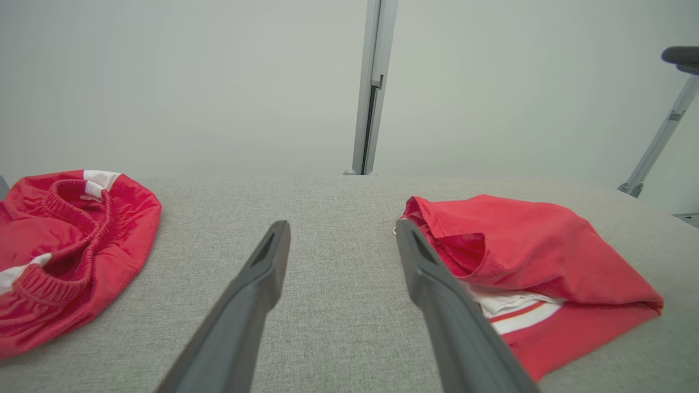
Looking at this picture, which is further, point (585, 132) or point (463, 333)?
point (585, 132)

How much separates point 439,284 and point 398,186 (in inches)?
14.25

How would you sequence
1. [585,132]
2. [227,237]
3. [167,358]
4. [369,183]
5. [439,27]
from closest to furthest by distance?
[167,358] < [227,237] < [369,183] < [439,27] < [585,132]

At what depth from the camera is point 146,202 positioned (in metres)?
0.293

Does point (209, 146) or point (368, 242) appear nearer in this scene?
point (368, 242)

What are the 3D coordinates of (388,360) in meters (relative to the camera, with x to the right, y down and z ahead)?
(0.027, 0.106, 0.185)

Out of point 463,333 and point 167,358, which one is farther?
point 167,358

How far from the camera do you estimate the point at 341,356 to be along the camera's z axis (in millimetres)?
184

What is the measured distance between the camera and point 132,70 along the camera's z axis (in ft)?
1.913

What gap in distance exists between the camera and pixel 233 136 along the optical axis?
696mm

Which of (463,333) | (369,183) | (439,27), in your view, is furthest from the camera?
(439,27)

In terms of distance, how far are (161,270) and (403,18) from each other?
2.248 feet

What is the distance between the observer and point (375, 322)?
0.207 meters

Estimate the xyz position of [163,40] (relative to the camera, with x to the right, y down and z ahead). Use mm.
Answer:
(-410, -370, 565)

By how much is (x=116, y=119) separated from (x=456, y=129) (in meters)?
0.888

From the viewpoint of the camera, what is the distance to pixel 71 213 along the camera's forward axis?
235 mm

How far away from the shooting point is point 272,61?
24.40 inches

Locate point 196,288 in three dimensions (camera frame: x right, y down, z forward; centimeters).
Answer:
(-12.7, 6.7, 21.9)

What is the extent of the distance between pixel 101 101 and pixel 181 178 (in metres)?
0.435

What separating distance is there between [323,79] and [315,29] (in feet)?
0.353

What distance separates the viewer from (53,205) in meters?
0.230

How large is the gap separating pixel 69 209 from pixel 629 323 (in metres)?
0.513

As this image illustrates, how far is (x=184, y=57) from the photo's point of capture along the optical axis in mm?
588
